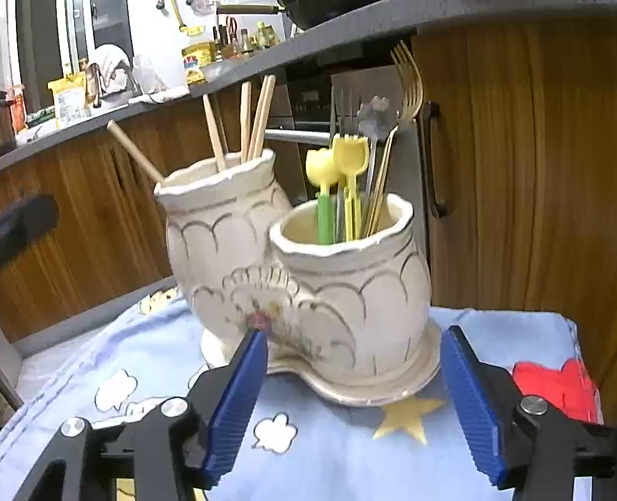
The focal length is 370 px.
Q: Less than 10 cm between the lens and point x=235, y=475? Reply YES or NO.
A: NO
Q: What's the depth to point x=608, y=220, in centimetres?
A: Point x=608, y=220 sits about 24.7 cm away.
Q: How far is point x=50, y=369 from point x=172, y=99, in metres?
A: Roughly 1.122 m.
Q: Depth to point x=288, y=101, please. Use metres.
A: Roughly 0.748 m from the viewpoint.
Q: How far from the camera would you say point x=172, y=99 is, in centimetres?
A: About 116.6 cm.
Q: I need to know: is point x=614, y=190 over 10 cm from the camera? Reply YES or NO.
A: YES
